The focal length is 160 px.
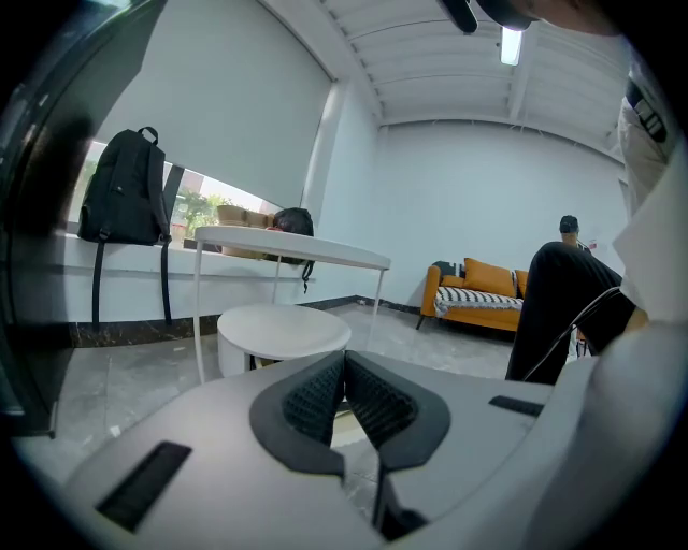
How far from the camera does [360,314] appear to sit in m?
1.569

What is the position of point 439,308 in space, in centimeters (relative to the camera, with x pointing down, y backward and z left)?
(27.4, -109.1, -71.7)

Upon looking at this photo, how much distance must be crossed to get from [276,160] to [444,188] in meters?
1.936

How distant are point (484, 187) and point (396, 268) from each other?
1.564 meters

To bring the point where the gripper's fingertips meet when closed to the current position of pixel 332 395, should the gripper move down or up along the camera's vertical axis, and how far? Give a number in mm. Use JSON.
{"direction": "down", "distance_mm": 26}

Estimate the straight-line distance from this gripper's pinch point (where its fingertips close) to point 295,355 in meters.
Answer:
0.287

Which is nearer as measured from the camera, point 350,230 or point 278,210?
point 278,210

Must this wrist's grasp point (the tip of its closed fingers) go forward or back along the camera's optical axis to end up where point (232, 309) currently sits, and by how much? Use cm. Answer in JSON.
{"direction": "forward", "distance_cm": 42.0}

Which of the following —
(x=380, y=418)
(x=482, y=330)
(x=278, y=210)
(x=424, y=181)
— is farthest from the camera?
(x=424, y=181)

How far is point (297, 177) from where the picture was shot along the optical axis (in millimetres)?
1219

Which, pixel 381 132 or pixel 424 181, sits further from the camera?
pixel 381 132

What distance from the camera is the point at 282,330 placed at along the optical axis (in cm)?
46.5

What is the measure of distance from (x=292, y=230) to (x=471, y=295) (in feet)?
4.440

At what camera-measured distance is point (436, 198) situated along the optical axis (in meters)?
1.787

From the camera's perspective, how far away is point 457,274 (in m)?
1.567

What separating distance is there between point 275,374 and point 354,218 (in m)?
1.764

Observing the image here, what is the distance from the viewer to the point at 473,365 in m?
0.693

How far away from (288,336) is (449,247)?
1980 mm

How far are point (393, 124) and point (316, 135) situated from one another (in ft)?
5.287

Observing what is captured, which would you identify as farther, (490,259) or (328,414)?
(490,259)

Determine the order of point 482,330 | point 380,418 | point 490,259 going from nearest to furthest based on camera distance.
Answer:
point 380,418
point 482,330
point 490,259

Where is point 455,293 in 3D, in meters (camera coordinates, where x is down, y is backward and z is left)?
(0.170, -1.115, -0.876)

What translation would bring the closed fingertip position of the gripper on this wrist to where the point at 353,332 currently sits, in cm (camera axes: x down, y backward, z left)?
(36.1, -96.5, -6.7)

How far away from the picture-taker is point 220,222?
711 mm

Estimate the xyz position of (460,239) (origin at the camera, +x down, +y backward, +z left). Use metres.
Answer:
(-0.390, -1.667, -1.400)

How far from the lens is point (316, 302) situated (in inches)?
53.87

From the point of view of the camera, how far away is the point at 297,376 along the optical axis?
0.072 meters
